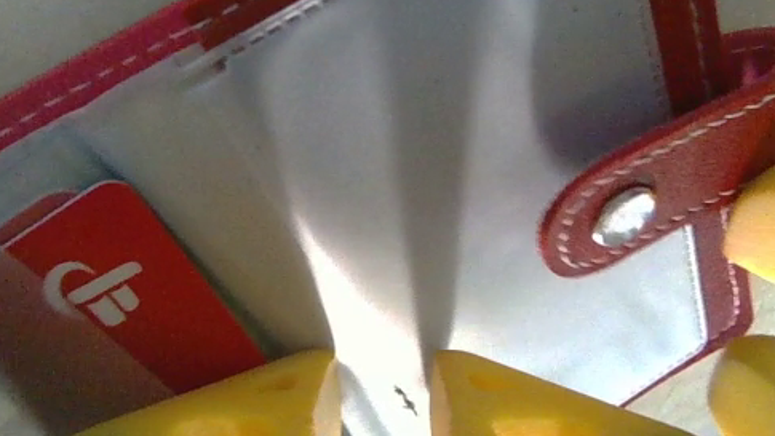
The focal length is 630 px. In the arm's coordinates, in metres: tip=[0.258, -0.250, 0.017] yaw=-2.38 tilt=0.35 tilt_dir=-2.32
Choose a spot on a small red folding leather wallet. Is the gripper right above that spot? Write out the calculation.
Small red folding leather wallet: pixel (464, 122)
Spot straight below the gripper: (374, 362)
Error right in the image ~ 0.013 m
Error up in the image ~ 0.038 m
Image right, in the arm's axes = (cos(yaw), sin(yaw)) = (cos(-2.38), sin(-2.38)) = (-0.724, -0.690)
Image up, in the arm's axes = (-sin(yaw), cos(yaw)) = (0.690, -0.724)
Move = error right * image right + error up * image up = 0.013 * (-0.724, -0.690) + 0.038 * (0.690, -0.724) = (0.017, -0.036) m
Goal = tip + move = (0.258, -0.250) + (0.017, -0.036) = (0.275, -0.286) m
Distance to move = sqrt(0.017**2 + (-0.036)**2) = 0.040 m
Lined up (within 0.02 m)? 0.040 >= 0.02, so no
